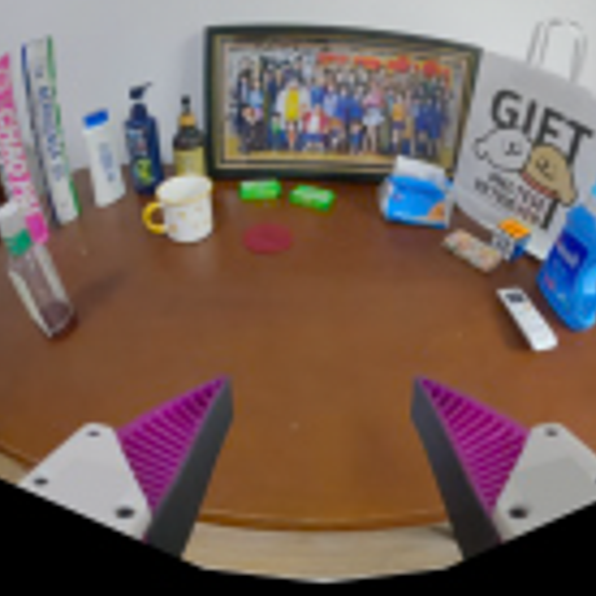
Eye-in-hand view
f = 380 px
How far is the darker bottle located at (x=192, y=140) from the white mug located at (x=183, y=205) (meters)?
Around 0.194 m.
Which one is more in the foreground, the surface at (x=585, y=62) or the white remote located at (x=529, y=321)?
The white remote located at (x=529, y=321).
Is the round wooden table located at (x=295, y=356) nearer to the point the photo was taken from than the blue cap located at (x=97, y=118)? (yes/no)
Yes.
How far away does the darker bottle located at (x=192, y=140) sit from the point where this was shot (meters)?
Around 0.686 m.
the camera and the white gift bag located at (x=533, y=149) less than 0.92 m apart? (yes/no)
Yes.
